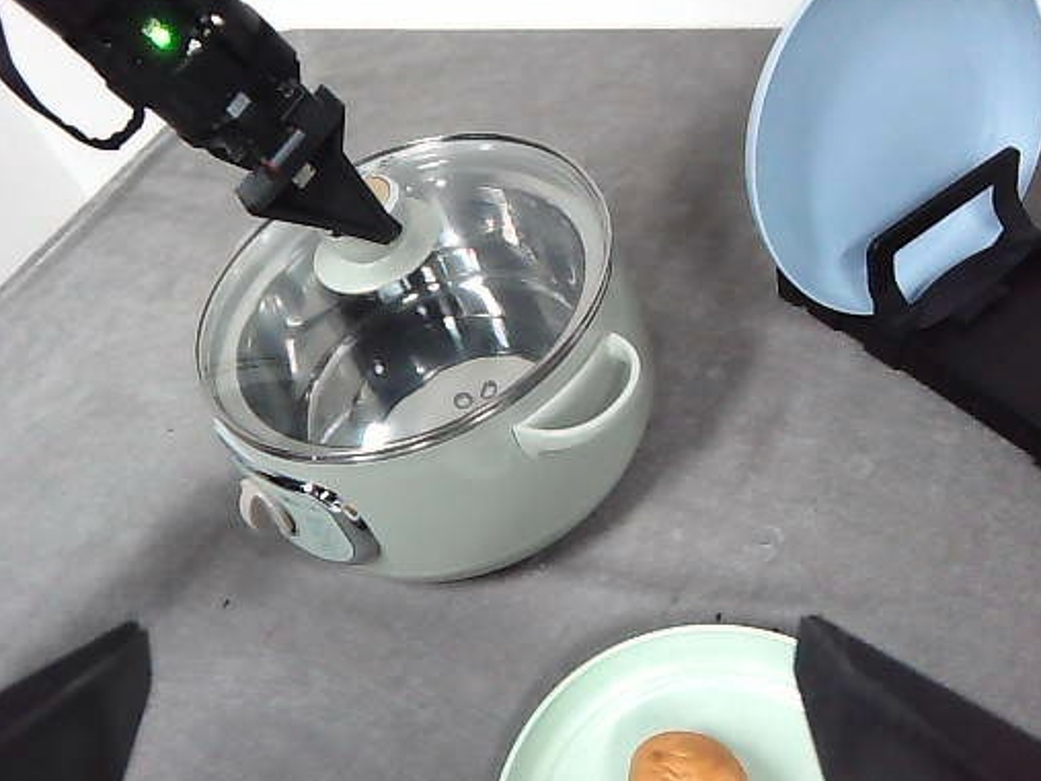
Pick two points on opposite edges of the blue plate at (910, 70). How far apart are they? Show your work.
True size ≈ 19.4 cm
Edges: (756, 219), (1034, 0)
Apparent size = sqrt((1034 - 756)^2 + (219 - 0)^2) = 354 px
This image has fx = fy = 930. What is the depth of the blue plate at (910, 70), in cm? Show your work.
Depth = focal length * true size / apparent size = 930 * 19.4 / 354 = 51.0 cm
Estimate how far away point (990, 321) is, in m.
0.531
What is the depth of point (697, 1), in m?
0.811
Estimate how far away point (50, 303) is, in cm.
86.5
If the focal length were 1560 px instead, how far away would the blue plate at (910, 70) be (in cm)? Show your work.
Depth = focal length * true size / apparent size = 1560 * 19.4 / 354 = 85.5 cm
